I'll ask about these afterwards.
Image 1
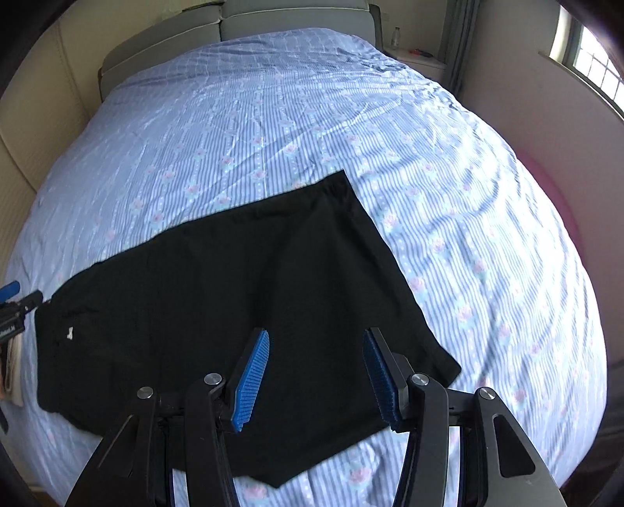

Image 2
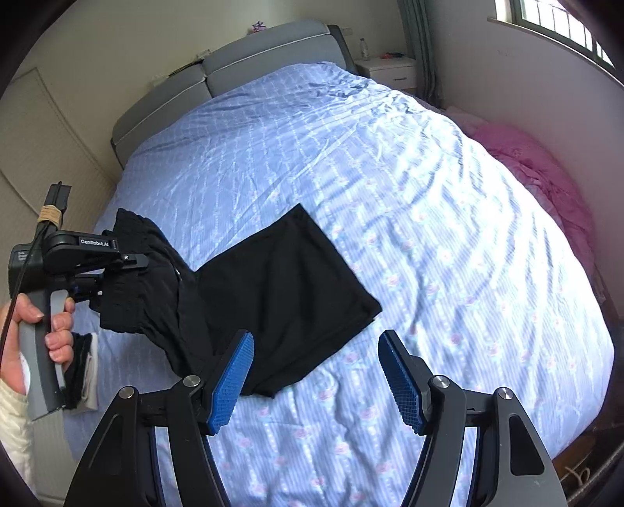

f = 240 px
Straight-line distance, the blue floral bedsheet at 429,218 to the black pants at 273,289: 302 millimeters.
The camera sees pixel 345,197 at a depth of 470 millimeters.
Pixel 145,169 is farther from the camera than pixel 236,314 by 609 millimeters.
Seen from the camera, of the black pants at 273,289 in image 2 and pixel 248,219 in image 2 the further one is pixel 248,219 in image 2.
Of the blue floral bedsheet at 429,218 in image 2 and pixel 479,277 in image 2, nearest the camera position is pixel 479,277 in image 2.
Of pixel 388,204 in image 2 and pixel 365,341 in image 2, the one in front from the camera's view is pixel 365,341 in image 2.
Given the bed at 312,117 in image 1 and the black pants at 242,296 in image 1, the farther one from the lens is the bed.
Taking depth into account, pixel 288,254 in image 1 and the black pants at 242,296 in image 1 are 62 millimeters apart.
